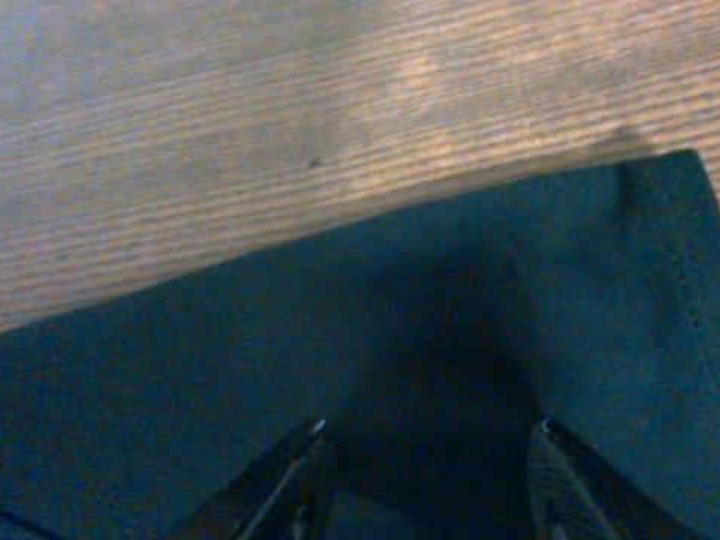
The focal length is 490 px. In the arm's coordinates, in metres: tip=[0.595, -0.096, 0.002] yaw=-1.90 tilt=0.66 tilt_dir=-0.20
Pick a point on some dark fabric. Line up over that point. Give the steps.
Dark fabric: pixel (531, 299)
Spot straight below the gripper: (432, 441)
Offset right in the image ≈ 0.022 m
Offset up in the image ≈ 0.030 m
Image right, in the arm's axes = (cos(yaw), sin(yaw)) = (cos(-1.90), sin(-1.90)) = (-0.323, -0.946)
Image up, in the arm's axes = (-sin(yaw), cos(yaw)) = (0.946, -0.323)
Move = offset right × image right + offset up × image up = 0.022 × (-0.323, -0.946) + 0.030 × (0.946, -0.323) = (0.021, -0.031) m
New position = tip + move = (0.595, -0.096) + (0.021, -0.031) = (0.616, -0.127) m
Length of the move = √(0.021² + (-0.031)²) = 0.037 m
Lined up before the move (within 0.02 m)? 0.037 ≥ 0.02, so no
